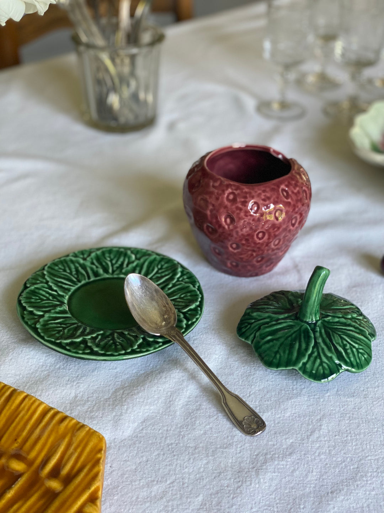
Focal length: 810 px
length the green leaf ceramic dish at x=100, y=304 please
1: 14.1cm
2: 25.6cm
3: 46.2cm
Answer:
1: 14.1cm
how wide the clear drinking glass at x=121, y=82 is?
1: 9.2cm
2: 4.5cm
Answer:
1: 9.2cm
Quick one: is the red strawberry-shaped ceramic pot under 6cm wide?
1: Yes
2: No
Answer:
2: No
Teleop here, how wide is the green leaf-shaped lid so I can set the jaws?
1: 4.4cm
2: 9.5cm
3: 20.6cm
4: 44.4cm
Answer:
2: 9.5cm
I want the one farther from the camera, the clear drinking glass at x=121, y=82 or the green leaf-shaped lid.
1: the clear drinking glass
2: the green leaf-shaped lid
Answer:
1: the clear drinking glass
Estimate depth: the red strawberry-shaped ceramic pot.
1: 17.0cm
2: 62.1cm
3: 32.5cm
4: 118.5cm
Answer:
2: 62.1cm
